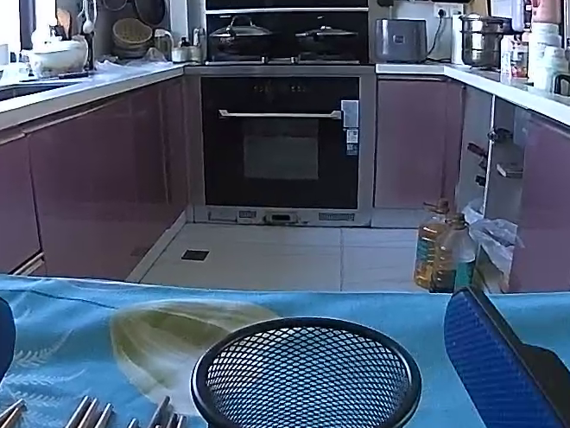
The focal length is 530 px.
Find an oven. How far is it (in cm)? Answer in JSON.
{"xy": [288, 142], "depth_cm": 251.7}
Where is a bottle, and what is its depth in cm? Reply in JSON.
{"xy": [436, 224], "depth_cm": 182.5}
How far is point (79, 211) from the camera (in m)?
1.517
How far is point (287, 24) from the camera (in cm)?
267.3
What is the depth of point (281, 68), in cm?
243.3
